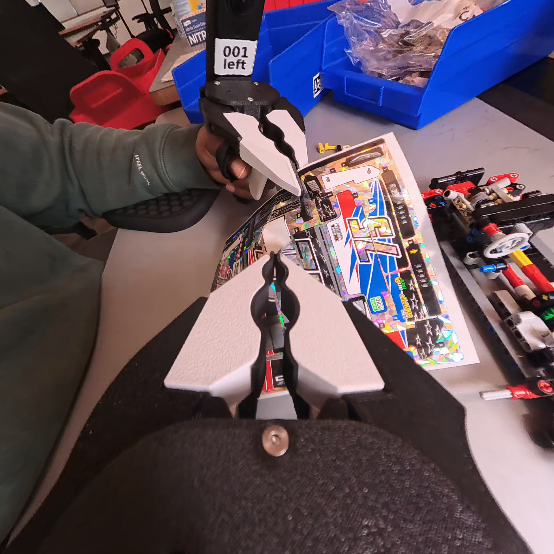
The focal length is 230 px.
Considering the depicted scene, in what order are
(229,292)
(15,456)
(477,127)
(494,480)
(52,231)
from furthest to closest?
(52,231) > (477,127) > (15,456) > (494,480) > (229,292)

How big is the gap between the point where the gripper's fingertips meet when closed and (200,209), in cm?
20.5

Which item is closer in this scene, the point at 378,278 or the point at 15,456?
the point at 378,278

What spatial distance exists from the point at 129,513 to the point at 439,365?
15.0 cm

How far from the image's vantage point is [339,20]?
338 millimetres

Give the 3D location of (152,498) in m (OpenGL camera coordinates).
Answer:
(-0.022, -0.040, -0.042)

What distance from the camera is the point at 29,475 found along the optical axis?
17.3 centimetres

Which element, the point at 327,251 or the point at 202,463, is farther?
the point at 327,251

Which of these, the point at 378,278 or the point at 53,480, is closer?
the point at 378,278

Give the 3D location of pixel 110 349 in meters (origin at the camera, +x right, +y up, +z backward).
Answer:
(-0.169, -0.074, -0.235)

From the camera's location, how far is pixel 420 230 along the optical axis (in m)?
0.14

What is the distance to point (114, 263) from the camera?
0.31 meters

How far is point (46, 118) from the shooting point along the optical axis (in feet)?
2.32

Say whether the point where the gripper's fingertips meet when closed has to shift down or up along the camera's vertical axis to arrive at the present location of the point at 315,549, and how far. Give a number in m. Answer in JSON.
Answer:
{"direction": "down", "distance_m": 0.058}

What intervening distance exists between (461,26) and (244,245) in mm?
311

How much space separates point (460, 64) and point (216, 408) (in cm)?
41.9

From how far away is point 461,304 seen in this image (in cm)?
18.7

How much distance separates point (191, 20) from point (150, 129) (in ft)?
2.47

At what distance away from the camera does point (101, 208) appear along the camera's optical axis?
0.33m

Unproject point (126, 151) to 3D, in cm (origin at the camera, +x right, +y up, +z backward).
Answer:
(-18.9, 15.8, -29.3)

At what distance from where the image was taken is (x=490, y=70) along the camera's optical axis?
0.31 m

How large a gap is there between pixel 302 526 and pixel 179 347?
0.177 feet

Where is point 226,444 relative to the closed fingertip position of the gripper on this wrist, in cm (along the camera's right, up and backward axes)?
(-1.1, -5.0, 10.4)

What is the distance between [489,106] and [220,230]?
0.41 metres

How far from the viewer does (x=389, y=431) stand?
54 millimetres

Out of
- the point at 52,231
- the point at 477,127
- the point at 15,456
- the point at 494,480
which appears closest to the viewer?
the point at 494,480

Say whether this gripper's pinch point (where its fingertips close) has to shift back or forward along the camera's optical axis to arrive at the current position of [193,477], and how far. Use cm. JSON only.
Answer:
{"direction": "back", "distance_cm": 10.8}
